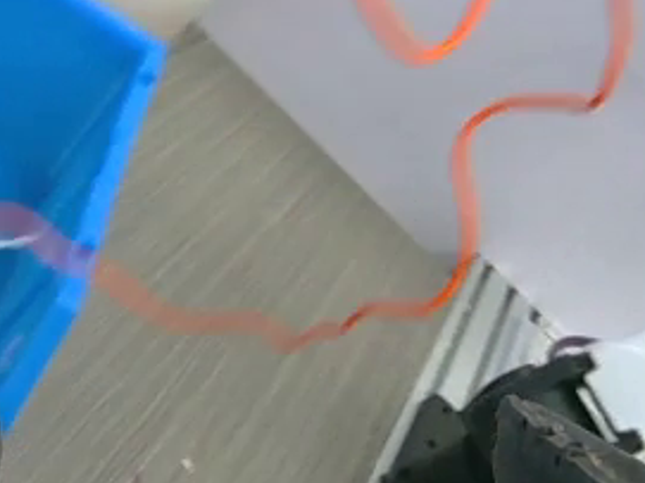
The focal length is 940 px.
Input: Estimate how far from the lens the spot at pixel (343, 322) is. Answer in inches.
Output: 26 inches
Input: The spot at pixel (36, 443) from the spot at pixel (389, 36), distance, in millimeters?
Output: 473 millimeters
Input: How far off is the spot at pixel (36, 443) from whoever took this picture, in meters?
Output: 0.44 meters
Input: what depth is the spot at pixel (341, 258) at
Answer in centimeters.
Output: 70 centimeters
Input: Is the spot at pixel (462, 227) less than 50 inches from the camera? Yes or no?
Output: yes
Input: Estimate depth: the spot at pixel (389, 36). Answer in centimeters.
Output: 78 centimeters
